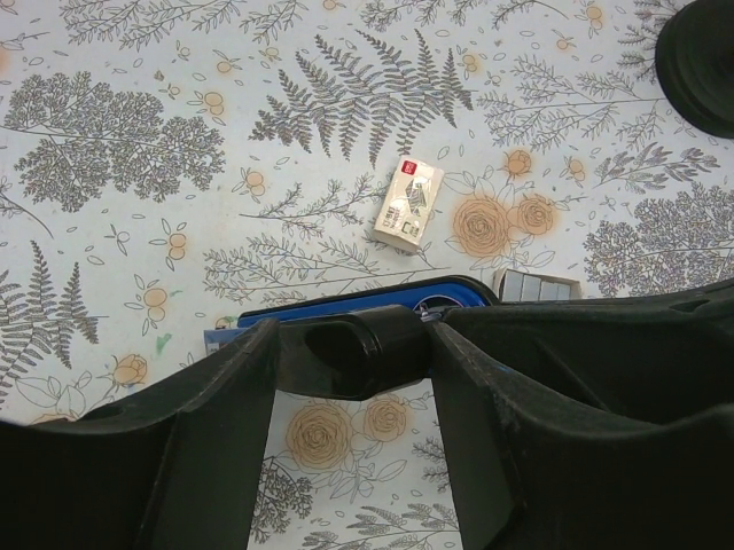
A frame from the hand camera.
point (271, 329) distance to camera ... 5.5 inches
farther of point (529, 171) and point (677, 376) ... point (529, 171)
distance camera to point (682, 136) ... 13.4 inches
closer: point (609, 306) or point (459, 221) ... point (609, 306)
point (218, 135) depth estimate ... 11.2 inches
